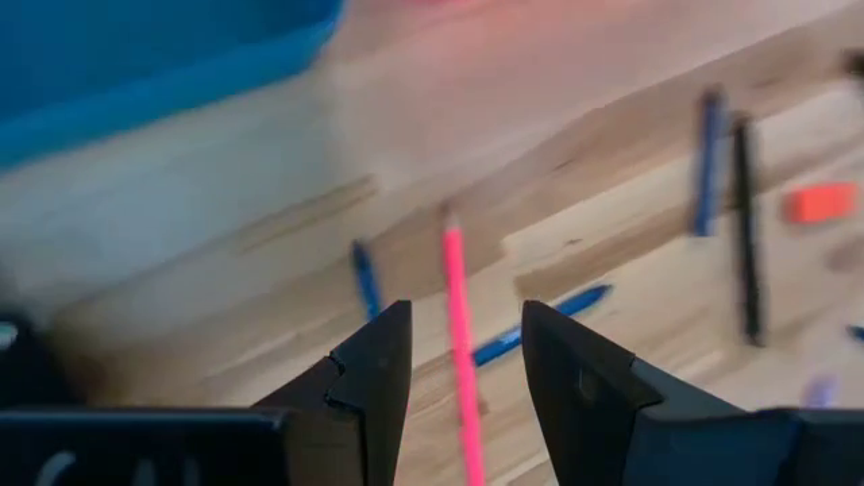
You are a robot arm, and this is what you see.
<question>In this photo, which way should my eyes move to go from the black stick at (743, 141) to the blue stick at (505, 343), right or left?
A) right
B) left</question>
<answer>B) left</answer>
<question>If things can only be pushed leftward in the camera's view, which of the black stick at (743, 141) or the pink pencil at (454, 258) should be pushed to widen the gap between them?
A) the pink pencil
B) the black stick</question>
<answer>A) the pink pencil</answer>
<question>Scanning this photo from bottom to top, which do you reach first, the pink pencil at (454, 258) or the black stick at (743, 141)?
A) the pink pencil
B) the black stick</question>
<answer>A) the pink pencil</answer>
